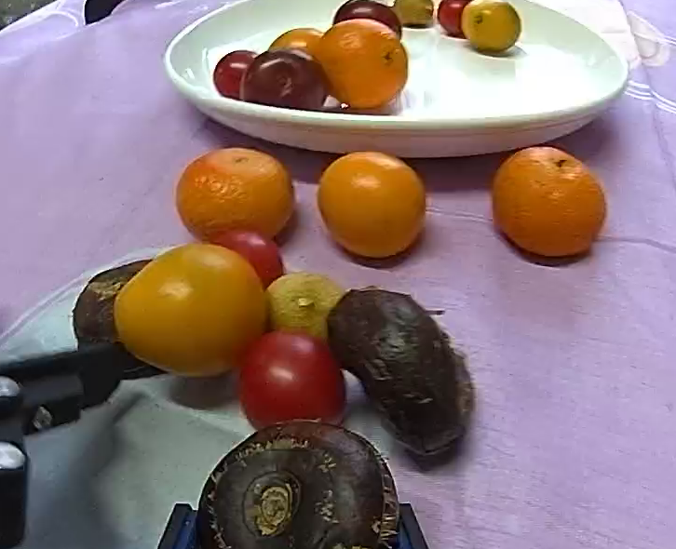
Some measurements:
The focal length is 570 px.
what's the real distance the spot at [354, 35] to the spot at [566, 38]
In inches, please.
The straight-line distance between the spot at [354, 35] and the spot at [566, 38] is 6.2 in.
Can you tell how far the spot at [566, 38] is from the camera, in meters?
The distance between the lens and the spot at [566, 38] is 0.325 m.
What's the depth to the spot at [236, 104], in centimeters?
The camera is separated from the spot at [236, 104] by 23.1 cm.
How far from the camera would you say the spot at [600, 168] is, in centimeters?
From the viewpoint of this photo, the spot at [600, 168] is 24.8 cm away.
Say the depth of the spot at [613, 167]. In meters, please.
The estimated depth of the spot at [613, 167] from the camera is 0.249 m.
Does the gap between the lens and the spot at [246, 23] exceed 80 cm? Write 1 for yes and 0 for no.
0
